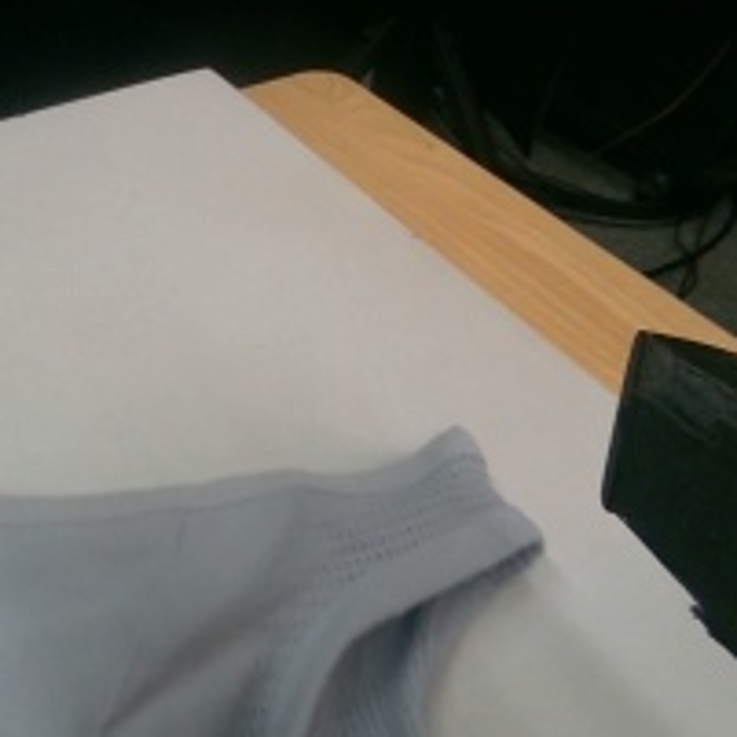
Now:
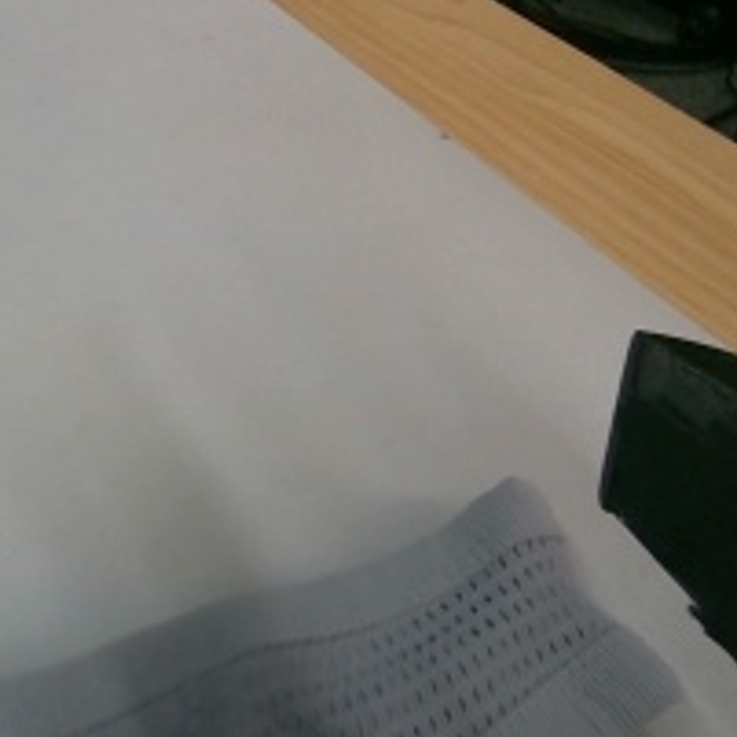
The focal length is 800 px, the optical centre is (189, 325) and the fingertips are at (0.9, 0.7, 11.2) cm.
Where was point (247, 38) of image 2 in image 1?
[279, 163]
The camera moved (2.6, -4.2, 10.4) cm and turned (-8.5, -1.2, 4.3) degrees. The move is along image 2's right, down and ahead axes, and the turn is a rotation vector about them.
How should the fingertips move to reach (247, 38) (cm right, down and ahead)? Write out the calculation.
Same point in image 1: (279, 163)
Lens distortion: small
With the camera's turn undone = (279, 163) rotated by (8.5, 1.2, -4.3) degrees = (283, 27)
Disparity in x = 283 − 247 = 36 px
Pixels from centre = 283 − 189 = 94 px
Depth = (focal length × move right − pixels from centre × move ahead) ÷ disparity = (800 × 2.6 − 94 × 10.4) ÷ 36 = (2080 − 977.6) ÷ 36 = 1102.4 ÷ 36 = 30.6 cm
Right of the camera = (x − centre x) × depth ÷ focal length = (247 − 189) × 30.6 ÷ 800 = 2.2 cm
Down from the camera = (y − centre y) × depth ÷ focal length = (38 − 325) × 30.6 ÷ 800 = -11.0 cm
From the fingertips = (right, down, depth) − fingertips = (2.2, -11.0, 30.6) − (0.9, 0.7, 11.2) = (1.3, -11.7, 19.4) cm
If I closed now, would that point be between the fingertips? no
